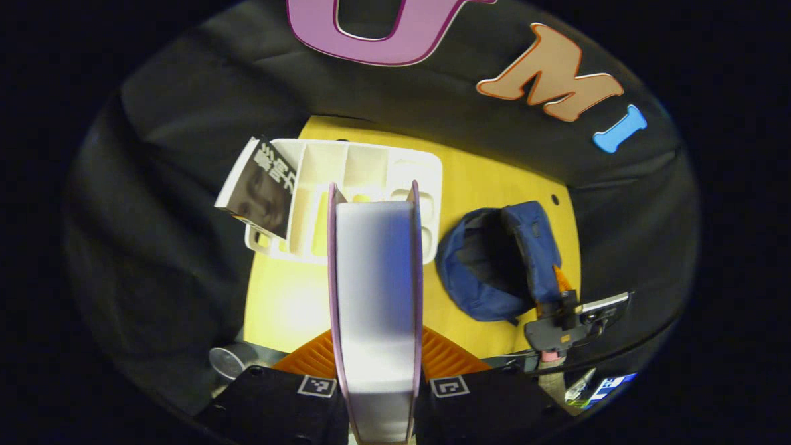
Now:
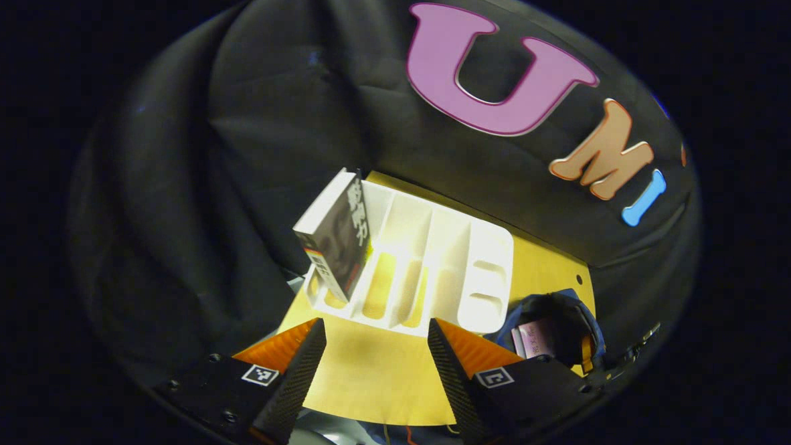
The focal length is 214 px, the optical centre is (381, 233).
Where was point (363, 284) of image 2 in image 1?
[308, 225]
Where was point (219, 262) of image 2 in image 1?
[200, 239]
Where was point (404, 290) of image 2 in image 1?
hidden
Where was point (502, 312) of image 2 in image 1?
[432, 241]
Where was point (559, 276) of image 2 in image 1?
[528, 193]
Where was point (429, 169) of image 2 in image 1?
[355, 107]
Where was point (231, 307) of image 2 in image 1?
[224, 273]
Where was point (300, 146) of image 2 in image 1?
[228, 122]
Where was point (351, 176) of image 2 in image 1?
[255, 143]
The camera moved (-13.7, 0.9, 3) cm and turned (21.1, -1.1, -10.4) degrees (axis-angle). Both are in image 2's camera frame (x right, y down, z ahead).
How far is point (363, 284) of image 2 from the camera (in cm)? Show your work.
In image 1: (308, 225)
Lens distortion: small
Without the rotation = (308, 225) rotated by (-21.1, 1.1, 10.4) degrees = (305, 292)
Parallax in x = 305 - 363 = -58 px
Pixels from centre = 305 - 381 = -76 px
Depth = (focal length * move right - pixels from centre * move ahead) / parallax = (214 * (-13.7) - (-76) * 3) / (-58) = (-2931.8 - (-228)) / (-58) = -2703.8 / (-58) = 46.6 cm
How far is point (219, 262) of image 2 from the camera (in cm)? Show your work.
In image 1: (200, 239)
Lens distortion: too large to triangulate
Depth by eye ~ 46.6 cm
